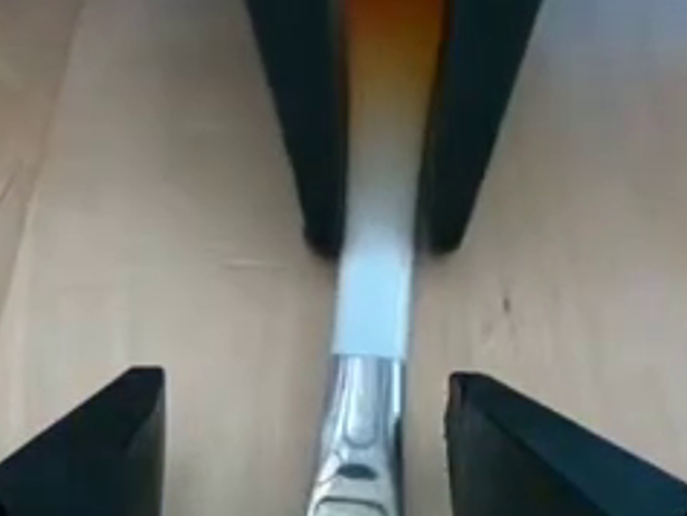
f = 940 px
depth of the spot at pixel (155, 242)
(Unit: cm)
Roughly 13.4 cm from the viewpoint.
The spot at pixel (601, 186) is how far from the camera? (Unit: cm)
Its depth is about 14.3 cm.
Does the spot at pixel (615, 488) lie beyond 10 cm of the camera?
No.
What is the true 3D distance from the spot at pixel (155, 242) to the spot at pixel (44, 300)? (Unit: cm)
It comes to 1.8 cm.
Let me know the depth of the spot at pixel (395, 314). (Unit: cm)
Looks like 12.4 cm.
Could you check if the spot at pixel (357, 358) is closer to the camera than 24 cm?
Yes.
